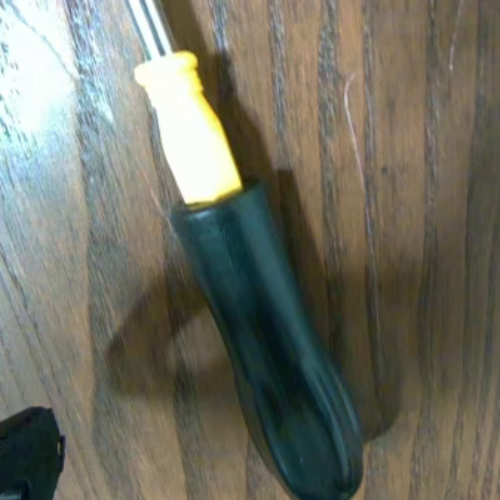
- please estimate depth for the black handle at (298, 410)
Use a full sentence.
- The black handle at (298, 410) sits 96 millimetres from the camera.
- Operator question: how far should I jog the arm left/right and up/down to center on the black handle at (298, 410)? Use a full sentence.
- In the wrist camera view, aligning the jaws with the black handle at (298, 410) takes a move of 1 millimetre to the right and 4 millimetres up.
